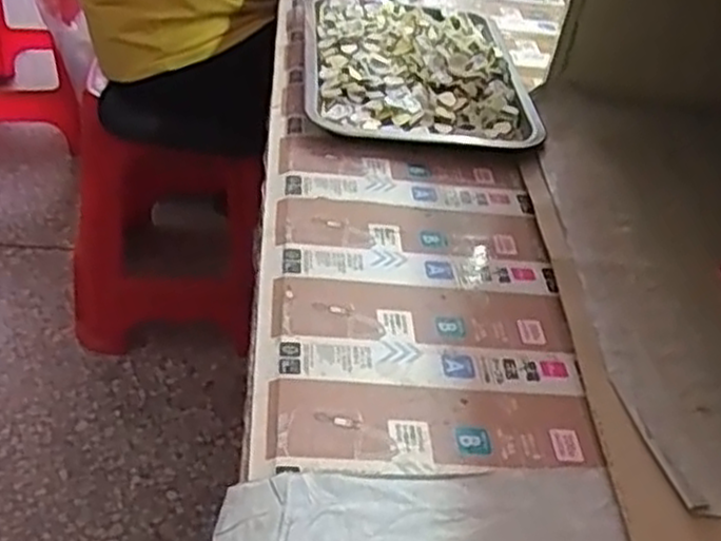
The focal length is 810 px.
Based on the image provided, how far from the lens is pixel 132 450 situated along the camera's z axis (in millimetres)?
1291

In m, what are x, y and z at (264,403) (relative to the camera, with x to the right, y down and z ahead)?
(-0.057, 0.078, 0.473)

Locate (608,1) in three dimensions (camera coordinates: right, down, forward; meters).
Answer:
(0.225, -0.244, 0.757)

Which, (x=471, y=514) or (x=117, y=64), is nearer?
(x=471, y=514)

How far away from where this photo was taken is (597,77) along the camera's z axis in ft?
2.54

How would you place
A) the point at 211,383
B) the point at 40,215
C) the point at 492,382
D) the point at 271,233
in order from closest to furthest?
1. the point at 492,382
2. the point at 271,233
3. the point at 211,383
4. the point at 40,215

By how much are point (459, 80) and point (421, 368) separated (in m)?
0.34

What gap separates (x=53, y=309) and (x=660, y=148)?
3.898 ft

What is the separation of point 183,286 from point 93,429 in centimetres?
28.4

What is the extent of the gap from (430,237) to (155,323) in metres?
0.93

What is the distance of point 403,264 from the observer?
0.58 meters

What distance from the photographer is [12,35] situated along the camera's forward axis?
2325mm

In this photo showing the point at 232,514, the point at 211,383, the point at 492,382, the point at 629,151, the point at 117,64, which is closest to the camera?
the point at 232,514

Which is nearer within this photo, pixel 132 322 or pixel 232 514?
pixel 232 514

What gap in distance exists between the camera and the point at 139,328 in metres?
1.43

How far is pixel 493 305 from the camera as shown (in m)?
0.56

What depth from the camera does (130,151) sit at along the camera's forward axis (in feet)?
4.28

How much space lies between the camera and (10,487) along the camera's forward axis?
1216 millimetres

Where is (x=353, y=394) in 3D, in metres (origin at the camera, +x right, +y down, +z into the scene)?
(-0.004, 0.074, 0.479)

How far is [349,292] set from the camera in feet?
1.80

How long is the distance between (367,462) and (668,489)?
0.16 m

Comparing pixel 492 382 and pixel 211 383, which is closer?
pixel 492 382

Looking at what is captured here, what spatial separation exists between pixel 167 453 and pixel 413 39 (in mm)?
789
